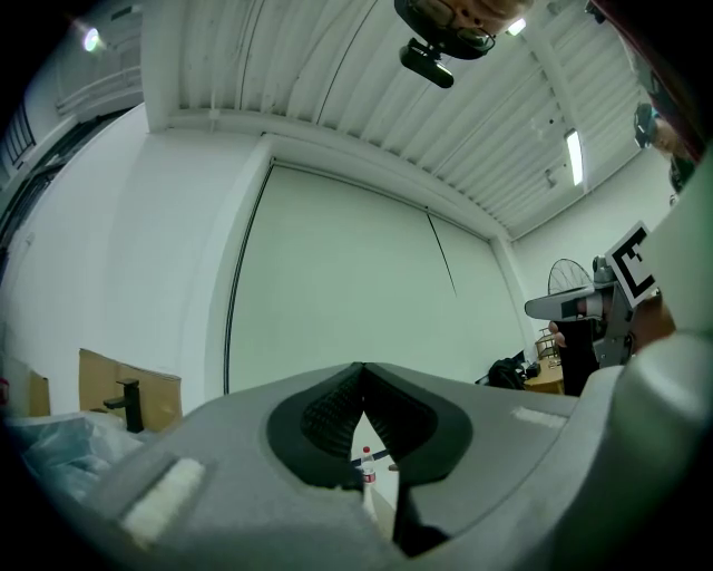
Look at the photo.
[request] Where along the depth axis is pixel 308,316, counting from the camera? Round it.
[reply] Estimated at 86 cm.
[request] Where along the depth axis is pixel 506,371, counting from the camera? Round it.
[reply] That's 122 cm.
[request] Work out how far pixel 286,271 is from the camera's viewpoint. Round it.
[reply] 91 cm from the camera.
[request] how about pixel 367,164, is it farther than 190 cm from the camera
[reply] No
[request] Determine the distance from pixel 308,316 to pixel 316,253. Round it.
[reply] Looks like 40 cm.
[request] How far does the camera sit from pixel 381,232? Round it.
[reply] The depth is 139 cm.
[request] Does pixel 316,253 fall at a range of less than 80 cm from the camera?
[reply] No
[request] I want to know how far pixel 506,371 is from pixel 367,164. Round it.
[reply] About 245 cm, straight-line.
